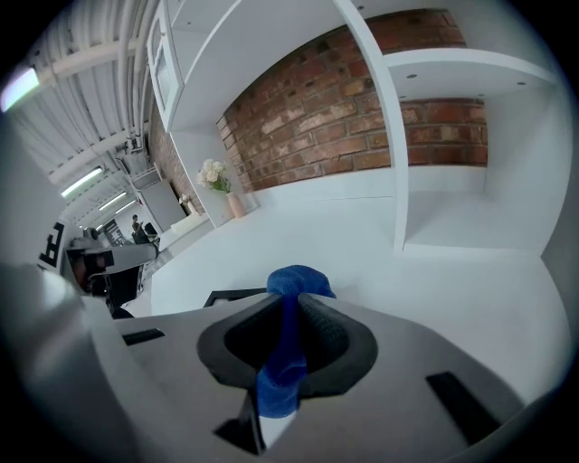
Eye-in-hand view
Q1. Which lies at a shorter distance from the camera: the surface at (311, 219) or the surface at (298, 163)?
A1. The surface at (311, 219).

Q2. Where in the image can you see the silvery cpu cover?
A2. Can't see any silvery cpu cover.

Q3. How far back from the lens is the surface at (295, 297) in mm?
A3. 105mm.

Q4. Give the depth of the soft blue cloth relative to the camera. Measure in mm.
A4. 114mm.

